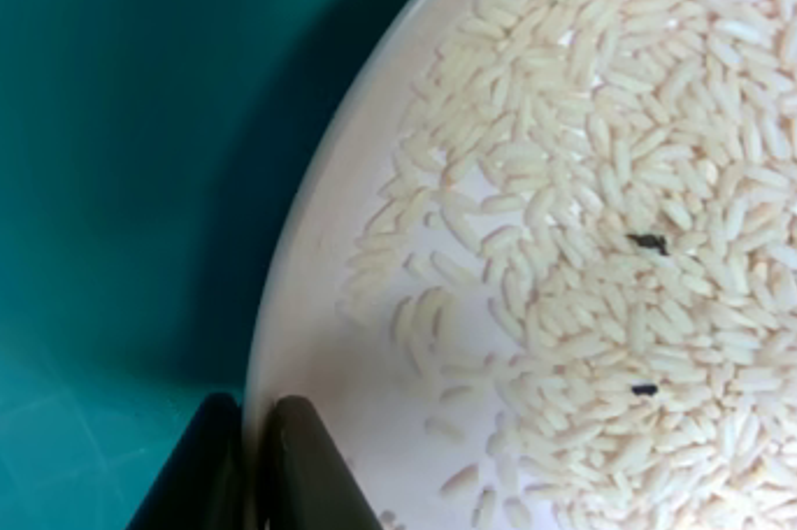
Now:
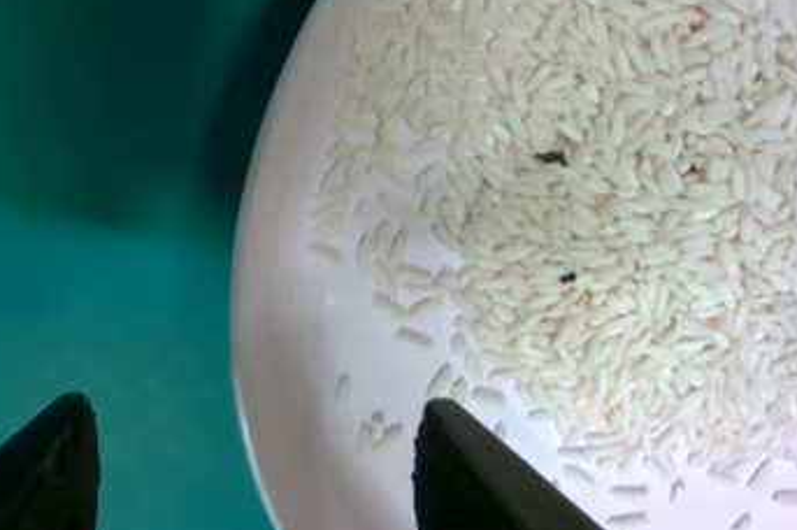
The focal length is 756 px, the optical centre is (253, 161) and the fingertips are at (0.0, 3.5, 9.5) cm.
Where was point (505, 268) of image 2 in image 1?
[568, 364]
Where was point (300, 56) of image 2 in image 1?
[382, 63]
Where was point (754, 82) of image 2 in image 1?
out of view
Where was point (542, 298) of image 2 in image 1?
[605, 408]
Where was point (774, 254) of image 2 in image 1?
out of view
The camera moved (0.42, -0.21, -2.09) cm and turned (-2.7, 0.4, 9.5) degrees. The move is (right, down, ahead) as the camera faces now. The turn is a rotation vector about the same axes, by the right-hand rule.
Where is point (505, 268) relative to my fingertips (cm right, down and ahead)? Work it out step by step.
Same point in image 1: (568, 364)
Lens distortion: small
Corrected for the turn = (568, 364) rotated by (2.7, -0.4, -9.5) degrees = (585, 273)
Shift in x = 585 - 505 = 80 px
Pixels from centre = 585 - 253 = 332 px
Depth = (focal length * move right - pixels from centre * move ahead) / shift = (756 * 0.42 - 332 * (-2.09)) / 80 = (317.52 - (-693.88)) / 80 = 1011.4 / 80 = 12.6 cm
Right of the camera = (x - centre x) * depth / focal length = (505 - 253) * 12.6 / 756 = 4.2 cm
Down from the camera = (y - centre y) * depth / focal length = (268 - 161) * 12.6 / 756 = 1.8 cm
Offset = (right, down, depth) - fingertips = (4.2, 1.8, 12.6) - (0.0, 3.5, 9.5) = (4.2, -1.7, 3.1) cm
Would the fingertips close on that exact spot? no
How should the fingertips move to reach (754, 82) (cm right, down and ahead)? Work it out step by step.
Same point in image 1: out of view, so can't triangulate
Depth: about 11.8 cm
Right of the camera = (x - centre x) * depth / focal length = (754 - 253) * 11.8 / 756 = 7.8 cm
Down from the camera = (y - centre y) * depth / focal length = (82 - 161) * 11.8 / 756 = -1.2 cm
Offset = (right, down, depth) - fingertips = (7.8, -1.2, 11.8) - (0.0, 3.5, 9.5) = (7.8, -4.7, 2.3) cm
Would the fingertips close on that exact spot? no
